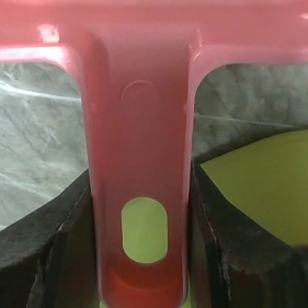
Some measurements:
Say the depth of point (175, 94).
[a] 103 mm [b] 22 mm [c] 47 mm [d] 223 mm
a
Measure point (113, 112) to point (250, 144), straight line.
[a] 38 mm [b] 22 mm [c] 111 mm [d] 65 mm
c
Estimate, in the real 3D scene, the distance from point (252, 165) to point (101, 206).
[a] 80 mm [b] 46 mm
a
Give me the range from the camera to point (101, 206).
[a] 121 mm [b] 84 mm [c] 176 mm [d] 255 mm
a
